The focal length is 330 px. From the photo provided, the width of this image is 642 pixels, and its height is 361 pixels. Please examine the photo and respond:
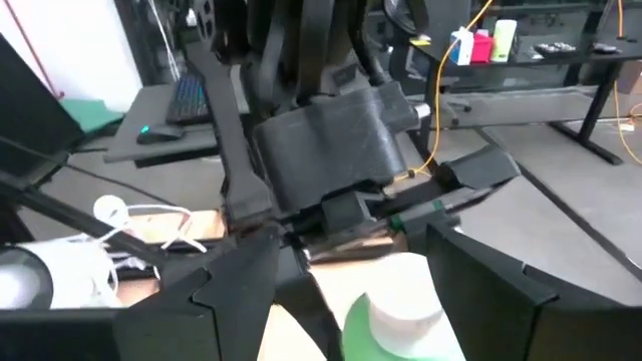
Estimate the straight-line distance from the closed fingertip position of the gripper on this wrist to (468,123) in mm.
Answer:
2962

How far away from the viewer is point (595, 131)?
8.666ft

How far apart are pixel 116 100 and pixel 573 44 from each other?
352.2 cm

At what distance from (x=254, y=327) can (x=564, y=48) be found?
231.4 centimetres

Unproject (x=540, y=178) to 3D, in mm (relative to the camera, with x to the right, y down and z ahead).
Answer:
(1409, -9, 2145)

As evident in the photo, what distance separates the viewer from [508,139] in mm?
2581

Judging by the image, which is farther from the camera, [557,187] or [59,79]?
[59,79]

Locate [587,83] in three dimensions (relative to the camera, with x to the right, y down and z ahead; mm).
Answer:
(2546, -949, 3161)

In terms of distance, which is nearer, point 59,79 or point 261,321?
point 261,321

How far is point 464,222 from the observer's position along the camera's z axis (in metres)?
1.828

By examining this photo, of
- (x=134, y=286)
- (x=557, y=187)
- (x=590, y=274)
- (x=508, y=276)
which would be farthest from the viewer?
(x=557, y=187)

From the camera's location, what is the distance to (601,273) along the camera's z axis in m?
1.521

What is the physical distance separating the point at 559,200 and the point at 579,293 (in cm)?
233.4

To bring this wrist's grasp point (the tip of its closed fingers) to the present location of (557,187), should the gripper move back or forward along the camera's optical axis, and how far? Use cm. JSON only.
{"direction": "forward", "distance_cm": 196.1}

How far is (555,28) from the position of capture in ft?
7.248

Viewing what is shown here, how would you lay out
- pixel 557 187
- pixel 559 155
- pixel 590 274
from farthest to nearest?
pixel 559 155
pixel 557 187
pixel 590 274

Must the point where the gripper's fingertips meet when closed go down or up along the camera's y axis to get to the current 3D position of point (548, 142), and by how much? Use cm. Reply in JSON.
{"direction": "up", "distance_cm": 31.0}

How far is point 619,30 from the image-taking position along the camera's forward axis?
6.972 ft

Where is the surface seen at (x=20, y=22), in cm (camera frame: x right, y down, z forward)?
(-235.3, -120.6, 247.0)

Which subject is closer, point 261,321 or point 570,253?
point 261,321

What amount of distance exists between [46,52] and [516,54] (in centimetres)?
343.6

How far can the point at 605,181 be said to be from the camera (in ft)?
6.912

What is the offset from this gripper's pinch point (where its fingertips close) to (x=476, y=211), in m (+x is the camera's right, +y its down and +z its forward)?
(0.864, 0.162, 1.795)

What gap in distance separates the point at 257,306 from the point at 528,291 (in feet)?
0.198

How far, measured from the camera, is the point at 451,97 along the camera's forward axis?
10.674 feet

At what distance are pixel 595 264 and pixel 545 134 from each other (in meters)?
1.387

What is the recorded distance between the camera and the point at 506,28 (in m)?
1.685
